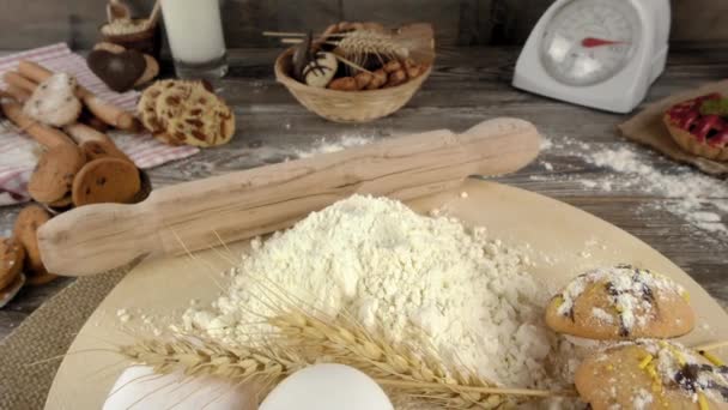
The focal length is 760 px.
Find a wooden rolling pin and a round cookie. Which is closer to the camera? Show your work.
Wooden rolling pin: at (279, 194), depth ≈ 57.1 cm
Round cookie: at (620, 306), depth ≈ 46.8 cm
Comparison: 46.8 < 57.1
Answer: round cookie
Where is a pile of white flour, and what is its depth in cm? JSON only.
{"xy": [396, 285], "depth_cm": 50.4}
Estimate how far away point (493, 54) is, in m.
0.94
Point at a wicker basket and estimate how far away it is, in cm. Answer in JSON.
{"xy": [347, 98], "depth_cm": 75.5}
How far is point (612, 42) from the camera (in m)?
0.79
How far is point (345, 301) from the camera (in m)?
0.51
